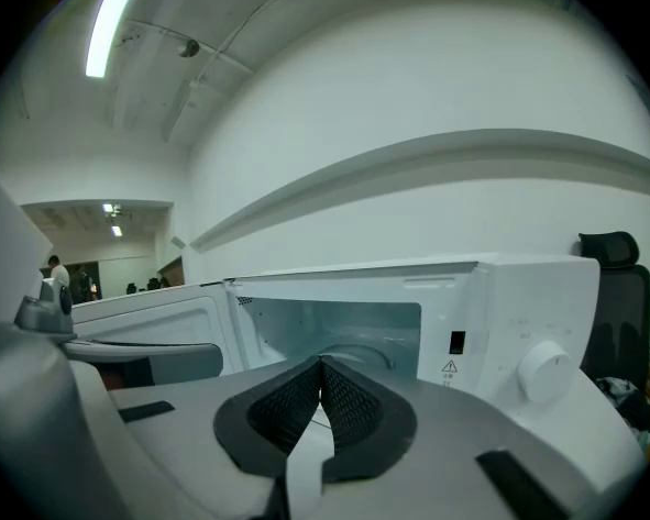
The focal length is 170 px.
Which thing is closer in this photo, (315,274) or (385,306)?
(315,274)

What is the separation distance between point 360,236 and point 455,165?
1.929 ft

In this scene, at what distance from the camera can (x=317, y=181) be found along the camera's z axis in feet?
3.047

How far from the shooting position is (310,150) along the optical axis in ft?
2.716

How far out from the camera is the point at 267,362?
30.7 cm

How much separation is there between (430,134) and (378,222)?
1.507 ft

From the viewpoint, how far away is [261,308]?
1.058ft

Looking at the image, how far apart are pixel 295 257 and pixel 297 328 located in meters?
0.723

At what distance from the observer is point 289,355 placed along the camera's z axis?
1.172ft

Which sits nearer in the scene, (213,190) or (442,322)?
(442,322)

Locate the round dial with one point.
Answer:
[544, 371]

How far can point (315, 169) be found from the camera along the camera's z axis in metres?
0.823

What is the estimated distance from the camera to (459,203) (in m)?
0.613

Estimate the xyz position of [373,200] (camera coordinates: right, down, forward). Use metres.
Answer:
(0.248, -0.308, 0.821)

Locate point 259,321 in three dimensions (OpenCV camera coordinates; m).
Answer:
(-0.137, 0.127, 0.317)

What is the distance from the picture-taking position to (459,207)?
0.614m

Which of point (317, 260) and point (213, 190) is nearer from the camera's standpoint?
point (317, 260)

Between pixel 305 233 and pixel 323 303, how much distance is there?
652 millimetres
